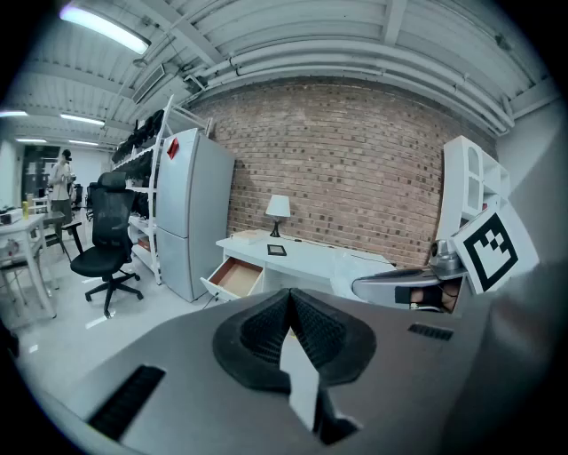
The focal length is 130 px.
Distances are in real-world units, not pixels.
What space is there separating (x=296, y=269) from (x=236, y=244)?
0.428m

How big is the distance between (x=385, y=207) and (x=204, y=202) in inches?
62.77

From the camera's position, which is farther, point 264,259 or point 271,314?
point 264,259

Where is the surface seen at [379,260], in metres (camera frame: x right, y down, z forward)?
(0.757, 0.289, 0.949)

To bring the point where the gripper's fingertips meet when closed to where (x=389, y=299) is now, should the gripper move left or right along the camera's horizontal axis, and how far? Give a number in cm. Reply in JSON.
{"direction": "right", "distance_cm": 10.8}

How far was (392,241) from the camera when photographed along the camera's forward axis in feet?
3.450

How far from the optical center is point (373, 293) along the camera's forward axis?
13.6 centimetres

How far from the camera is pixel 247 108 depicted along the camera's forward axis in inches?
49.61

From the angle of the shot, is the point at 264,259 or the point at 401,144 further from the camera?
the point at 401,144

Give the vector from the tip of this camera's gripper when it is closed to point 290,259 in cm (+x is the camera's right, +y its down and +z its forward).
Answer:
(1.8, 14.9, 65.9)

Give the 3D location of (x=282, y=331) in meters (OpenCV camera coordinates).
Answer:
(-0.003, 0.086, 0.092)

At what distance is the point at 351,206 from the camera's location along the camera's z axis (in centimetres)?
112.3

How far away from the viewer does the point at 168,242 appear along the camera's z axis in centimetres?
97.9

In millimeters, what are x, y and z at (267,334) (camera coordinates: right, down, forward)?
(-12, 73, 75)

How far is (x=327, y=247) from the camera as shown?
1.105 metres

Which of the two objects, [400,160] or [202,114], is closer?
[400,160]

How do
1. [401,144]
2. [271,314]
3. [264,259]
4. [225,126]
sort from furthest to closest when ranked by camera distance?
1. [225,126]
2. [401,144]
3. [264,259]
4. [271,314]

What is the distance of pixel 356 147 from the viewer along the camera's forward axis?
3.406 feet

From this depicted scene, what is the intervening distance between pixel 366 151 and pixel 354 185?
33.8 centimetres

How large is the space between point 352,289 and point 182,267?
4.287 ft

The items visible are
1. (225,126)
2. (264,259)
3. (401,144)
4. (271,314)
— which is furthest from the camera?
(225,126)

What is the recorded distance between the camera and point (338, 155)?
109.3 cm

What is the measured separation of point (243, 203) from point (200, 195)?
1.580 ft

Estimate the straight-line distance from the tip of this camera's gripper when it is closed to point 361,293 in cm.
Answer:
10.4

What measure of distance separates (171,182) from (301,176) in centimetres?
113.5

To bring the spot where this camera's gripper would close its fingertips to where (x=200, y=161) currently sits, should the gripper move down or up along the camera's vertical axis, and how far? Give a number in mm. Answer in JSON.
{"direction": "up", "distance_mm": 559}

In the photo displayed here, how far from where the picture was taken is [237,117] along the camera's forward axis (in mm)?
1305
